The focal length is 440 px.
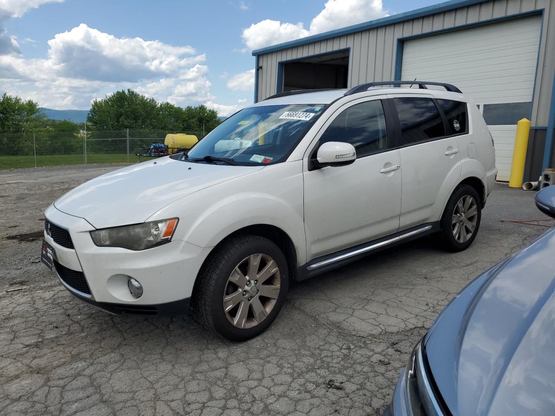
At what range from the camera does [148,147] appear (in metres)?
29.8

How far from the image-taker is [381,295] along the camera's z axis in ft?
12.6

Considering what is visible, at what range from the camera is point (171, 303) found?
272 cm

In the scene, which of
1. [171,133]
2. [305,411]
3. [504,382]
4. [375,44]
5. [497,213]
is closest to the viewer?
[504,382]

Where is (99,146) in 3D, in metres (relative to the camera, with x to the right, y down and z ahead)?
(-10.93, -3.77, 27.19)

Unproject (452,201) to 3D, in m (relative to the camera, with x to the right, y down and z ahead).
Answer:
(1.81, -0.07, 4.56)

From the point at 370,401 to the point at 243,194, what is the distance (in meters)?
1.49

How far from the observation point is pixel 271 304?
317cm

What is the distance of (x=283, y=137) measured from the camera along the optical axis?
140 inches

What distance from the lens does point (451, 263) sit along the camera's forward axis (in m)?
4.62

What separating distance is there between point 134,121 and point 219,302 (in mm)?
71913

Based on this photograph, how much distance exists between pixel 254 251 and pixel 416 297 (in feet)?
5.42

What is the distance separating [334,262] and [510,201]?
20.9 ft

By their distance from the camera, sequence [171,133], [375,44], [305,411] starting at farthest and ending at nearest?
[171,133]
[375,44]
[305,411]

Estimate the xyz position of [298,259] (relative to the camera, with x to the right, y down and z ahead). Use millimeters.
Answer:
(159, 392, 3348)

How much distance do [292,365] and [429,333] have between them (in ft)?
4.35

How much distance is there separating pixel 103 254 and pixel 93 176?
12434mm

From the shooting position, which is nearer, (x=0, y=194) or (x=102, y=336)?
(x=102, y=336)

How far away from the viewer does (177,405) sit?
2.41 metres

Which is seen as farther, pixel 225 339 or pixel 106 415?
pixel 225 339

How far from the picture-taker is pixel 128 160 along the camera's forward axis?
25.5 meters

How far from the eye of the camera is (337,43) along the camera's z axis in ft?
48.6

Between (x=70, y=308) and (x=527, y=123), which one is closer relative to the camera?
(x=70, y=308)
